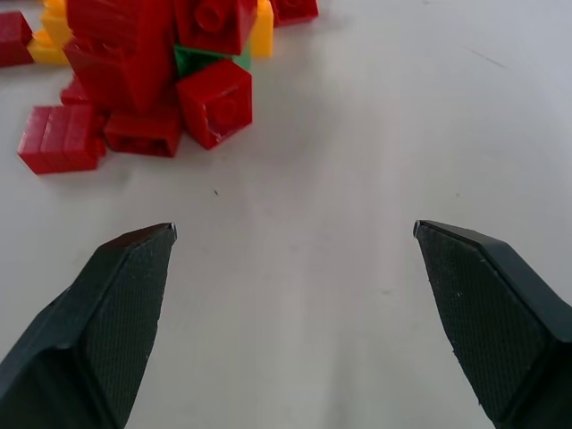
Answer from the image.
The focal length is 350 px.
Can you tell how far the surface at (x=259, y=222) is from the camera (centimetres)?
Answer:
approximately 17.3 centimetres
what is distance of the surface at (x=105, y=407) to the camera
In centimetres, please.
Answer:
approximately 6.2 centimetres
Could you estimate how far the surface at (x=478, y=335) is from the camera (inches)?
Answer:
approximately 2.9 inches
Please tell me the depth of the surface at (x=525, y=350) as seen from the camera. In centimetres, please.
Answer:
approximately 6.1 centimetres
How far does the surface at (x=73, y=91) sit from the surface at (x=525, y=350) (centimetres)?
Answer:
approximately 21.6 centimetres
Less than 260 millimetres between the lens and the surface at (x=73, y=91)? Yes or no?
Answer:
yes
